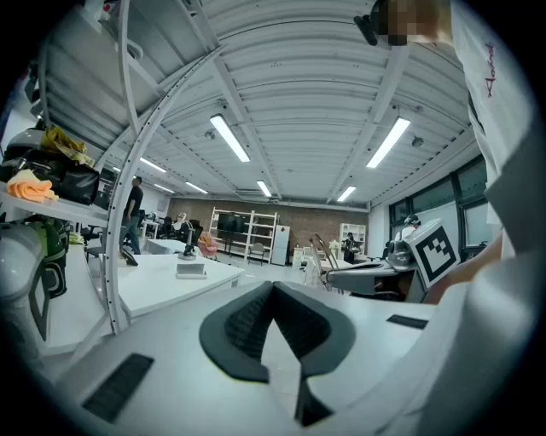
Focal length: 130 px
What's the 3D distance the point at (252, 150) to the point at (355, 157) in m?
Answer:
Around 2.19 m.
From where this photo was taken, how far away is the point at (258, 232) in m?
Answer:
Around 4.95 m.
What's the z-distance of the point at (252, 150) from the camera in m?
Answer:
Around 2.73 m.
The point at (210, 253) or the point at (220, 234): which one is farther away from the camera?
Answer:
The point at (220, 234).
How far is it from the point at (243, 223) over to the point at (301, 134) in m?
Answer:
Around 3.82 m.
Please estimate how far the point at (210, 253) lies from the point at (220, 234). Measure in m.
Answer:
Around 1.73 m.
From the viewpoint of this shot, is the point at (355, 157) under 4 m away?
Answer:
Yes.
What's the camera's distance to the point at (243, 223) in m?
Answer:
Around 5.02 m.
